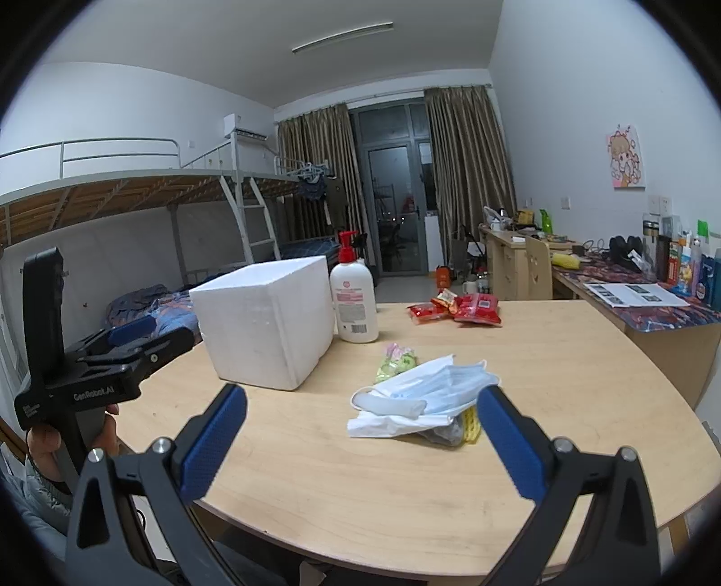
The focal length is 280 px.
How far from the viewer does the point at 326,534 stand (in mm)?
166

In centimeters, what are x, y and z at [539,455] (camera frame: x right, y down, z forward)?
(5.3, 4.4, 6.1)

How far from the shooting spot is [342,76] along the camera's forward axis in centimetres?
287.5

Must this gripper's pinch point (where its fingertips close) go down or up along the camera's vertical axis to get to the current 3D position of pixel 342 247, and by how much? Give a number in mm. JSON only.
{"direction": "up", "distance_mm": 139}

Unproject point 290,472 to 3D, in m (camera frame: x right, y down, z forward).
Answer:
(-0.070, 0.166, 0.236)

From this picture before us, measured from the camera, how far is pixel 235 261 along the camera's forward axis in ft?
10.222

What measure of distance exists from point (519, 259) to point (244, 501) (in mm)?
1757

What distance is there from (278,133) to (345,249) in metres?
4.461

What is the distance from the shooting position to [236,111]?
9.354 ft

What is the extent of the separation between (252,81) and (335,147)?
1620 millimetres

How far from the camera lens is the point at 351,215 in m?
3.811

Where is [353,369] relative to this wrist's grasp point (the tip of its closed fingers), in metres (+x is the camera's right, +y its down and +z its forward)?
(-0.012, 0.060, 0.290)

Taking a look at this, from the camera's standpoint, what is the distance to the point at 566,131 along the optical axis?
4.039 ft

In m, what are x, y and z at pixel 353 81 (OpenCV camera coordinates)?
(-0.103, -3.297, 3.044)

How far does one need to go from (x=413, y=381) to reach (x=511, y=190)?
3.696m

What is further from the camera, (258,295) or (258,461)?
(258,295)

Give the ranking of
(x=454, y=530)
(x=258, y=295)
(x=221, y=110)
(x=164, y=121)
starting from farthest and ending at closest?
1. (x=221, y=110)
2. (x=164, y=121)
3. (x=258, y=295)
4. (x=454, y=530)

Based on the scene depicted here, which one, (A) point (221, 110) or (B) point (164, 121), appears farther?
(A) point (221, 110)

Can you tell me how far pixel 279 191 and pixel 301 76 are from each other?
1743 millimetres

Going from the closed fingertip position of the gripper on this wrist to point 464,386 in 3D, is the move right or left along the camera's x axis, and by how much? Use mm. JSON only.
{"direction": "right", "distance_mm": 102}

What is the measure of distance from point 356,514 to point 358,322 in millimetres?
337

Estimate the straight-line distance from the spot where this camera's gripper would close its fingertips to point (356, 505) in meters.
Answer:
0.149

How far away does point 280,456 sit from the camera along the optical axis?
0.845 ft

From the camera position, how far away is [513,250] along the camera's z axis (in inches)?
60.98

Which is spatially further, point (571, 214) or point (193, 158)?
point (193, 158)

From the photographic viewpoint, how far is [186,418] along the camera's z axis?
0.320 m

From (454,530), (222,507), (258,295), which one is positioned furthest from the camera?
(258,295)
